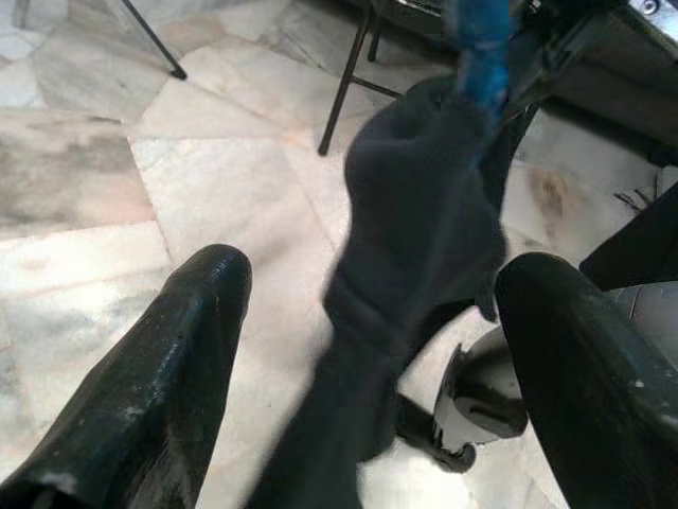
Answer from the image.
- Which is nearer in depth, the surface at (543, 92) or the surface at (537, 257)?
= surface at (537, 257)
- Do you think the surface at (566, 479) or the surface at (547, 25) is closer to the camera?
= surface at (566, 479)
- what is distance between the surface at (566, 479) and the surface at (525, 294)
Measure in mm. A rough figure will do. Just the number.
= 34
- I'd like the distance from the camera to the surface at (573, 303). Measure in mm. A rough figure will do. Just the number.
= 72
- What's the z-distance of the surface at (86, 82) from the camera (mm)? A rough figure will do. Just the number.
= 996
